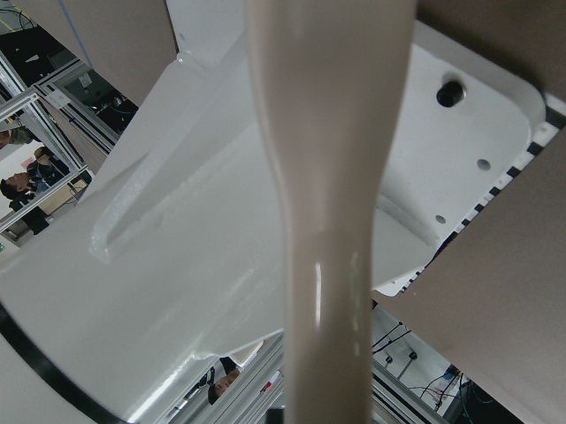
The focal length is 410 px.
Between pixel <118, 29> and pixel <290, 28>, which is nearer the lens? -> pixel <290, 28>
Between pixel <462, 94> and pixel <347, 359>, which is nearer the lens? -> pixel <347, 359>
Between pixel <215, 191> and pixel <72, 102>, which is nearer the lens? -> pixel <215, 191>
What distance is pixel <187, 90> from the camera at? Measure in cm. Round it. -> 33cm
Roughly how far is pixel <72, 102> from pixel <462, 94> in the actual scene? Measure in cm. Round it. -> 143cm
